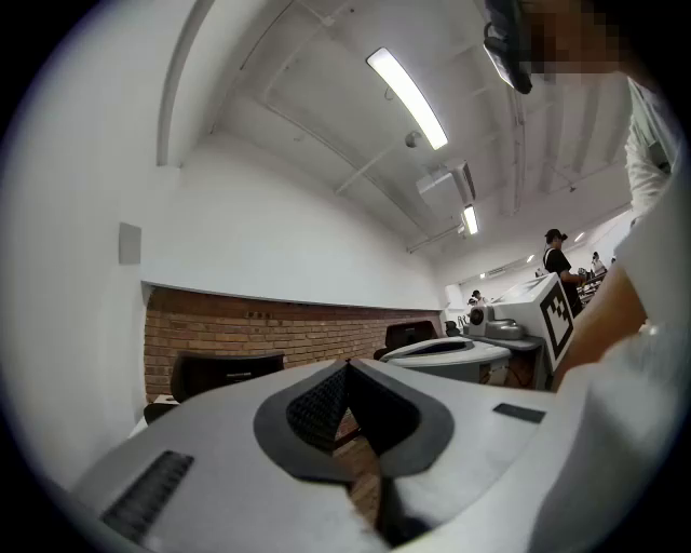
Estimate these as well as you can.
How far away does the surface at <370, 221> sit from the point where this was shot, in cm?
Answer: 303.1 centimetres.
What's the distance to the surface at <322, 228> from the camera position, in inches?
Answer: Around 78.7 inches.
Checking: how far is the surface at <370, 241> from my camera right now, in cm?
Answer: Roughly 281.6 centimetres.
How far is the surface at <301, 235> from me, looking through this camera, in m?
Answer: Roughly 1.732 metres from the viewpoint.
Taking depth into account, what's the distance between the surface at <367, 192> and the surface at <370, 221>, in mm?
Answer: It comes to 577 millimetres.
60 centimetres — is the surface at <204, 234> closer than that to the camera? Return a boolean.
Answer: false
